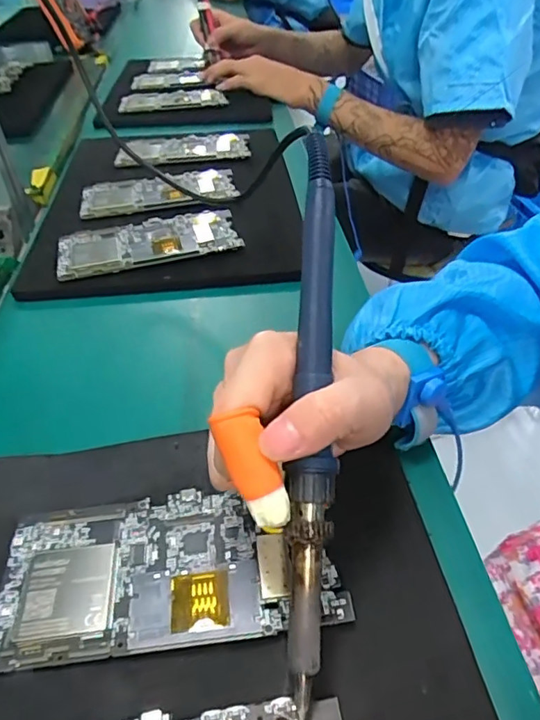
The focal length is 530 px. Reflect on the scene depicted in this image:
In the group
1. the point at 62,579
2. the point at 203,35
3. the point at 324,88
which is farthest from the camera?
the point at 203,35

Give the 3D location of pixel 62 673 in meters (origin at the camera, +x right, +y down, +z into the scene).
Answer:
(-0.086, 0.130, 0.222)

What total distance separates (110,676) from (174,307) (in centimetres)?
27.1

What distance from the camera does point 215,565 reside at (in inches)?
9.80

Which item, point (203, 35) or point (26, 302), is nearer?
point (26, 302)

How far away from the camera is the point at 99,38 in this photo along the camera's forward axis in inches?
43.57

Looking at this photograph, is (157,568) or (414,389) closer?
(157,568)

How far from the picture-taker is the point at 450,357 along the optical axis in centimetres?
29.9

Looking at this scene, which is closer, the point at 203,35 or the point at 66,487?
the point at 66,487

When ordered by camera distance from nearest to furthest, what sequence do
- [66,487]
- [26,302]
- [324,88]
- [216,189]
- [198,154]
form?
[66,487]
[26,302]
[216,189]
[198,154]
[324,88]

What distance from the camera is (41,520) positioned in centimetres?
27.0

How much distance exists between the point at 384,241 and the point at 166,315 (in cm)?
60.1

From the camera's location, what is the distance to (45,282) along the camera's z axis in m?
0.441

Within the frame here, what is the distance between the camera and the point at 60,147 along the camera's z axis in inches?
25.66

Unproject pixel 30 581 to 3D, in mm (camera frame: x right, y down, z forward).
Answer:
(-110, 101, 245)

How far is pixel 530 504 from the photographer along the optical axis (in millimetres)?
940

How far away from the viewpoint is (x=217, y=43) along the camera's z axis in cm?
86.6

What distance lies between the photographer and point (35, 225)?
21.38 inches

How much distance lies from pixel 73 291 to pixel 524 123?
71.3cm

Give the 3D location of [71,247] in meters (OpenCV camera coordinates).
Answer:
(-0.174, -0.099, 0.466)

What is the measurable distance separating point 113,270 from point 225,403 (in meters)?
0.277

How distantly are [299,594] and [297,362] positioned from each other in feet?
0.295

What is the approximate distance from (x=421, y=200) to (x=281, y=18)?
1098 millimetres
